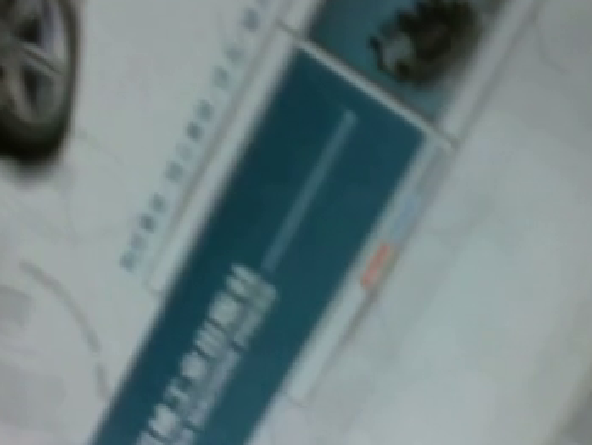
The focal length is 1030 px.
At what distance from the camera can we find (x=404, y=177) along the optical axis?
147mm

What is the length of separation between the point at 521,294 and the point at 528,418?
18 mm

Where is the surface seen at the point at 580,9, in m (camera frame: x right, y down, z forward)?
(0.037, -0.027, 0.135)

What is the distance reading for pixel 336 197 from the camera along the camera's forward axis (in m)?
0.152

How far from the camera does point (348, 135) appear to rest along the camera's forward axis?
0.150 meters

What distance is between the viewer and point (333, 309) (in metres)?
0.153

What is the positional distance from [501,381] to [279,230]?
40 millimetres

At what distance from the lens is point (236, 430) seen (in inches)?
6.41

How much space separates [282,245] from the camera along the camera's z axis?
6.15 inches

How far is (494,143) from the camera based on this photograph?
14.1 cm

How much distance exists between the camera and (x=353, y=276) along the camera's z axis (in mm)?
152

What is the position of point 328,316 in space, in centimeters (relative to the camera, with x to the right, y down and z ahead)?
(0.5, 1.4, 15.4)

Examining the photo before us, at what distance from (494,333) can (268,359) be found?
0.036 m

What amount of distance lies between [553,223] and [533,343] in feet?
0.056

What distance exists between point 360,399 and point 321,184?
0.108ft

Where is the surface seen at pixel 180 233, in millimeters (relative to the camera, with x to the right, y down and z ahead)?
(-18, 2, 164)

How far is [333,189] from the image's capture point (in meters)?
0.152
